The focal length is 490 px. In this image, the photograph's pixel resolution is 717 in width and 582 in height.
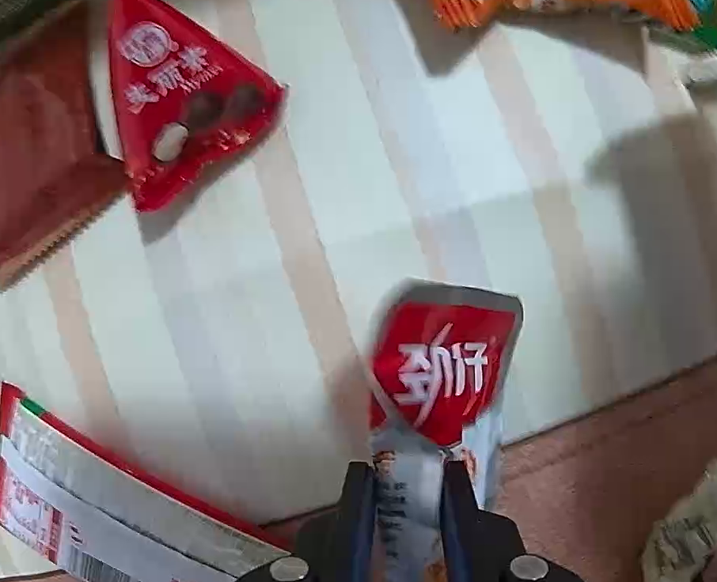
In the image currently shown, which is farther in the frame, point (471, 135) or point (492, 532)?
point (471, 135)

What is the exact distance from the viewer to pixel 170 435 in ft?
0.513

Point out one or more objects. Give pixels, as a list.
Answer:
- red triangular packet (178, 88)
- red-white flat pack (83, 508)
- red-and-white fish snack pouch (443, 381)
- dark red packet (28, 160)

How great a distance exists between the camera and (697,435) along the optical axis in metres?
0.158

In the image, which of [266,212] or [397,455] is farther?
[266,212]

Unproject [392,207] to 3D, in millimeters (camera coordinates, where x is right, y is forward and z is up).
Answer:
(11, 160, 28)

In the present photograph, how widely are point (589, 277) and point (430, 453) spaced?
0.096 m

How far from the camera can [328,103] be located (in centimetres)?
16.1

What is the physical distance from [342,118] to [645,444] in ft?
0.546

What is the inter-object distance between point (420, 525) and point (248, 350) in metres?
0.083

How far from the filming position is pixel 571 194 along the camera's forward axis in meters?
0.161

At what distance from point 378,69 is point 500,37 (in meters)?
0.049

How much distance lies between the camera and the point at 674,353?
159mm

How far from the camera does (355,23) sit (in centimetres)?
16.1

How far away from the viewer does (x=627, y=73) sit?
6.42 inches

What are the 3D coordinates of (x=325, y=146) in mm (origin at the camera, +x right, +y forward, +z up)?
(-12, 161, 50)

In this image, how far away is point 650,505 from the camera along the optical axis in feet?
0.510
